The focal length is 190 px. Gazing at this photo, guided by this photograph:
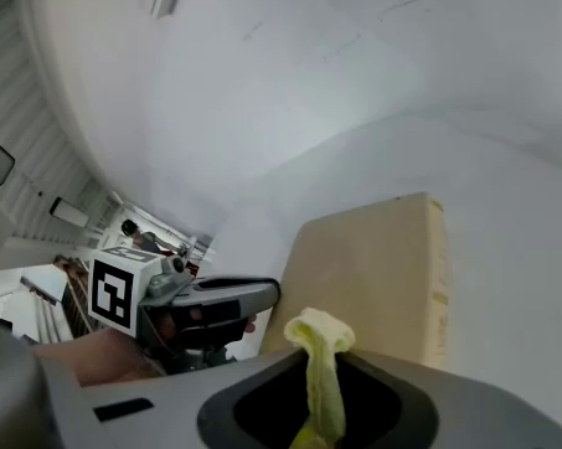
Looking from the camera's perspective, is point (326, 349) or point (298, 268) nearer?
point (326, 349)

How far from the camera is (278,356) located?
8.0 cm

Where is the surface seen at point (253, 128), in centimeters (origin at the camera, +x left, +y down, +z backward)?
(9.1, -29.6, -57.4)

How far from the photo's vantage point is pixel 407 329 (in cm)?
8.5

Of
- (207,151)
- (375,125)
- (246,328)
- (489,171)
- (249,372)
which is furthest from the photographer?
(207,151)

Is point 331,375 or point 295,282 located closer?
point 331,375

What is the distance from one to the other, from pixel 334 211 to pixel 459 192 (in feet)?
0.570

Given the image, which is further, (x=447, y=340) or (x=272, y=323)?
(x=272, y=323)

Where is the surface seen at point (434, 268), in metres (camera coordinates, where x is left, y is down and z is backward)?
(-0.099, 0.027, -0.094)

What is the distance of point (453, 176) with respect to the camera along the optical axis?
0.152 metres

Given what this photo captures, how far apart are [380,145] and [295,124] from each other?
10.82 inches

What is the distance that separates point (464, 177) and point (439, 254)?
117 millimetres

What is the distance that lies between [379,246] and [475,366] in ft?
0.384

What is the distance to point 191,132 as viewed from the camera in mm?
717

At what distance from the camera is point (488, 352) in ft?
0.187

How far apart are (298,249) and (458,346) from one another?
0.592 feet

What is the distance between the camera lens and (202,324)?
0.547 ft

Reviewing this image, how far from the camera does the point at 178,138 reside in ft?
2.581

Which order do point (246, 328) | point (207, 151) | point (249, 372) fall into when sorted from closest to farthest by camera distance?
point (249, 372) < point (246, 328) < point (207, 151)

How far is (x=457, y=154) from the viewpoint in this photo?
0.532 ft

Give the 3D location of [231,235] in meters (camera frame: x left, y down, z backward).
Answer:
(0.173, 0.034, -0.665)

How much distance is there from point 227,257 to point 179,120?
1.831ft

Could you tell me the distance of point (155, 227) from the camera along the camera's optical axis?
135.21 inches
